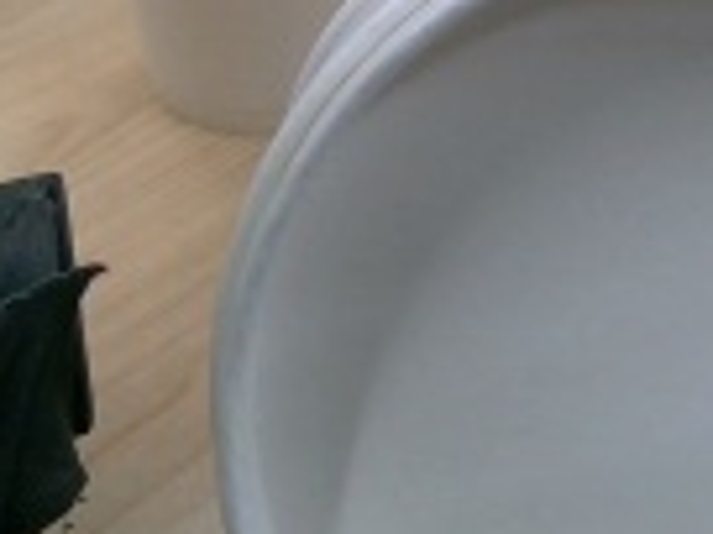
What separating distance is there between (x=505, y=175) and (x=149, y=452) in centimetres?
19.9

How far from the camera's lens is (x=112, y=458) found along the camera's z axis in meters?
0.254

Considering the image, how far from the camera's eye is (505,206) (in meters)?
0.069

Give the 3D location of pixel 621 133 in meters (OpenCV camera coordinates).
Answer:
(0.016, -0.008, 0.068)

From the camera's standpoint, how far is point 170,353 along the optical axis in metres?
0.275

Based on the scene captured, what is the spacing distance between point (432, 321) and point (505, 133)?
0.042ft

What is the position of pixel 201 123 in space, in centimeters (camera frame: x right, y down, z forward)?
(-4.3, -4.2, 33.5)

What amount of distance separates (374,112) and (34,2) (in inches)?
13.09

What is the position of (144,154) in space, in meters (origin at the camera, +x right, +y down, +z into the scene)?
(-0.058, -0.032, 0.325)

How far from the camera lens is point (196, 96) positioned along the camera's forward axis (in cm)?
32.8

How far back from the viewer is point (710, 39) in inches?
2.56

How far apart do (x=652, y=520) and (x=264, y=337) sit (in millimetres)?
37

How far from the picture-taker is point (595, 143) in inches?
2.67

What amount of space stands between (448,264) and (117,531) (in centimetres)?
18.7

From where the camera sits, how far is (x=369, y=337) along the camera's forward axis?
0.236 ft

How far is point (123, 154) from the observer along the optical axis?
324 mm

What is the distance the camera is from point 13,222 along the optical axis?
0.091 meters
